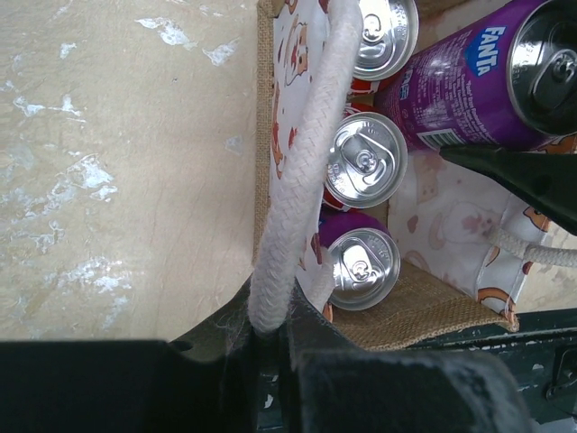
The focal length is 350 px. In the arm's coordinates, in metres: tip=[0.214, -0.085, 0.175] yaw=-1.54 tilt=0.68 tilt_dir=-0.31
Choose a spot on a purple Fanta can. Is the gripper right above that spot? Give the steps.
Purple Fanta can: at (496, 83)
Going straight down, the gripper lands at: (232, 213)
Error right in the picture ≈ 0.093 m
Error up in the picture ≈ 0.081 m
Picture right, in the arm's axes = (cos(yaw), sin(yaw)) = (cos(-1.54), sin(-1.54)) = (0.031, -1.000)
Picture up, in the arm's axes = (-sin(yaw), cos(yaw)) = (1.000, 0.031)
Move = error right × picture right + error up × picture up = 0.093 × (0.031, -1.000) + 0.081 × (1.000, 0.031) = (0.084, -0.090) m
Target = tip + move = (0.214, -0.085) + (0.084, -0.090) = (0.298, -0.175) m
Length of the move = √(0.084² + (-0.090)²) = 0.123 m
Lined up (within 0.02 m)? 0.123 ≥ 0.02, so no
